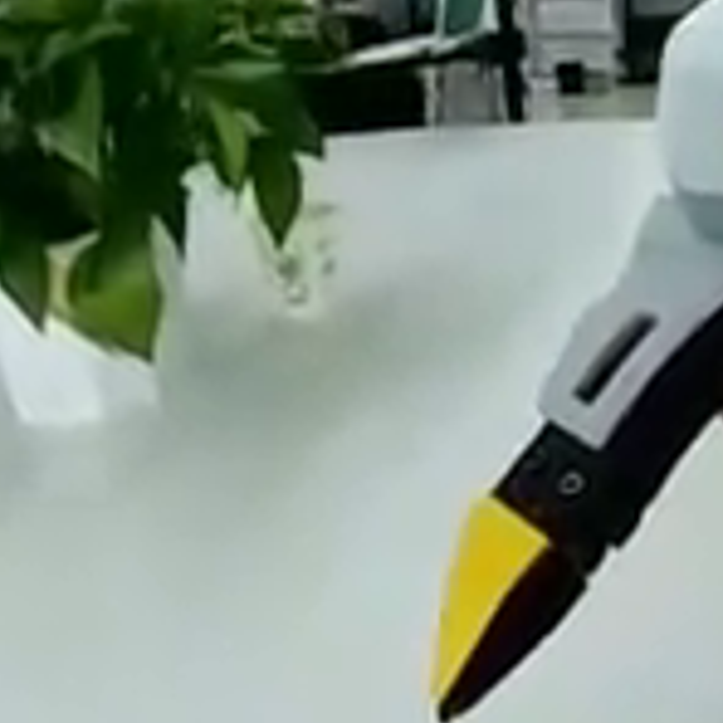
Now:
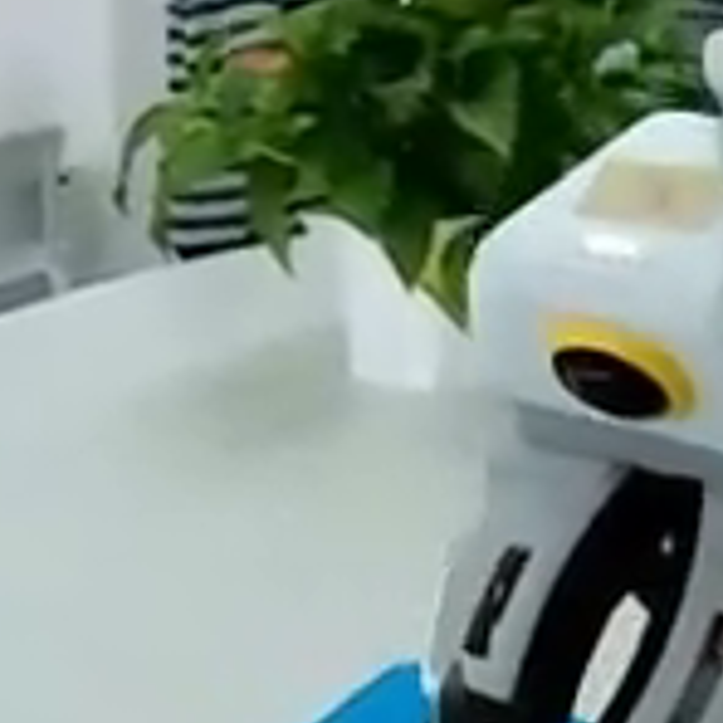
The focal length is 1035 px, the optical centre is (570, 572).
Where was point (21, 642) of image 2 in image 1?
out of view
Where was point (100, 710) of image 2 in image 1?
out of view
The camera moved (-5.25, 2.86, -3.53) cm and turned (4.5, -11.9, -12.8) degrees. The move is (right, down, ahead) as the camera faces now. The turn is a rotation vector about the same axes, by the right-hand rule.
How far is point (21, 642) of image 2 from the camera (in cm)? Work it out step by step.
In image 1: out of view, so can't triangulate
Estimated depth ~ 41.2 cm
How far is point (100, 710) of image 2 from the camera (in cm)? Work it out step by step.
In image 1: out of view, so can't triangulate
Estimated depth ~ 37.2 cm
